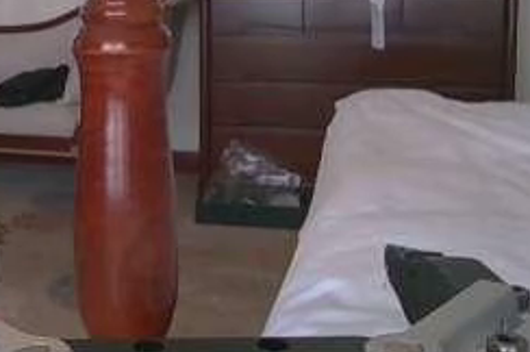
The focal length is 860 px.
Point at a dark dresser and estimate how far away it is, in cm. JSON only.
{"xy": [285, 40], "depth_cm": 326.2}
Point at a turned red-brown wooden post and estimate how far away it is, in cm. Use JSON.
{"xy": [127, 242], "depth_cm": 75.5}
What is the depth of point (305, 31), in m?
3.240
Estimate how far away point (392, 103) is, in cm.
162.8
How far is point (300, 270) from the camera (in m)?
0.815
